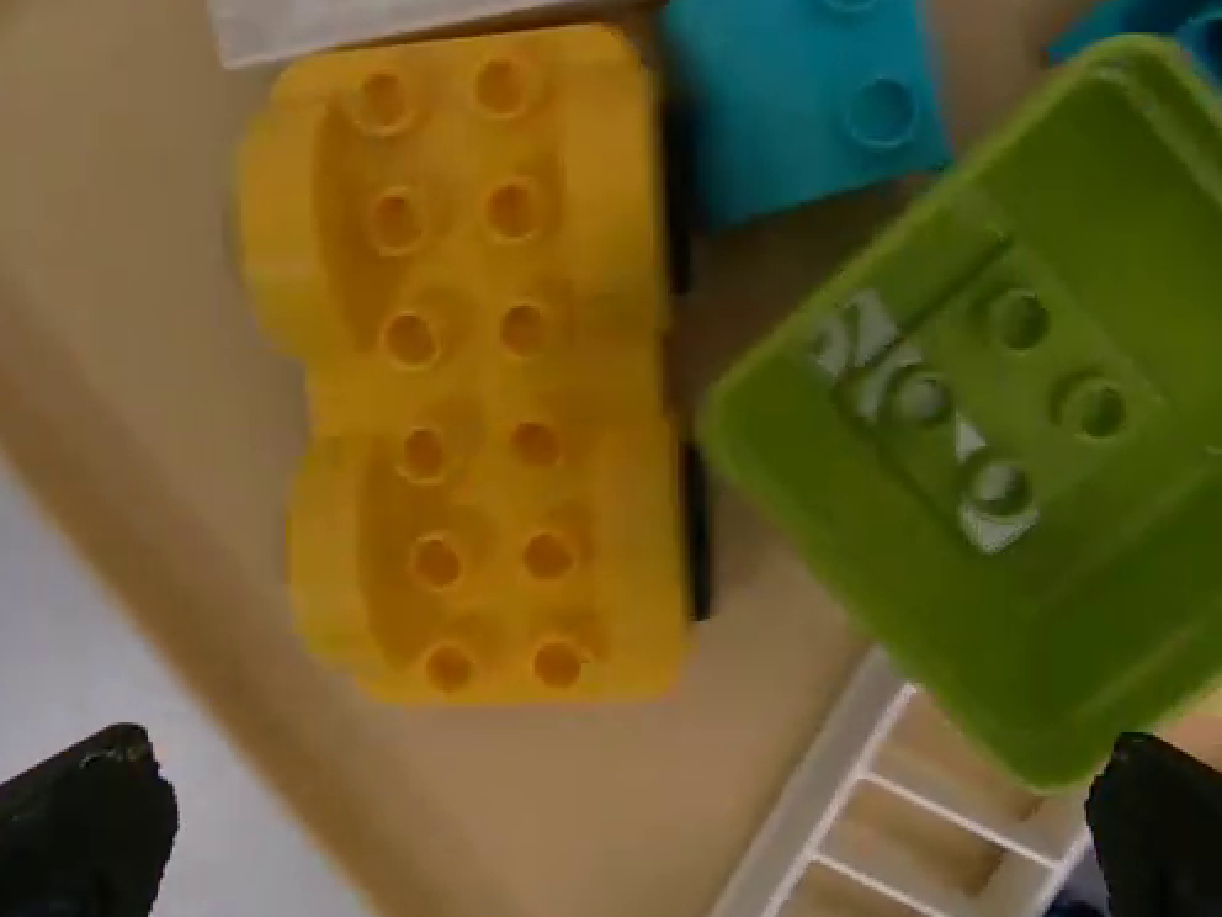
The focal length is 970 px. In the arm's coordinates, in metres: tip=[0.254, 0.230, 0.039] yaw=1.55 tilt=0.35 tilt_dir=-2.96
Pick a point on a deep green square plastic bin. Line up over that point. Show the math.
Deep green square plastic bin: pixel (1193, 504)
Where the gripper would land: (648, 639)
Error right in the image ~ 0.072 m
Error up in the image ~ 0.021 m
Image right, in the arm's axes = (cos(yaw), sin(yaw)) = (cos(1.55), sin(1.55)) = (0.021, 1.000)
Image up, in the arm's axes = (-sin(yaw), cos(yaw)) = (-1.000, 0.021)
Move = error right * image right + error up * image up = 0.072 * (0.021, 1.000) + 0.021 * (-1.000, 0.021) = (-0.019, 0.072) m
Goal = tip + move = (0.254, 0.230) + (-0.019, 0.072) = (0.235, 0.302) m
Distance to move = sqrt((-0.019)**2 + 0.072**2) = 0.074 m
Lined up already (within 0.02 m)? 0.074 >= 0.02, so no
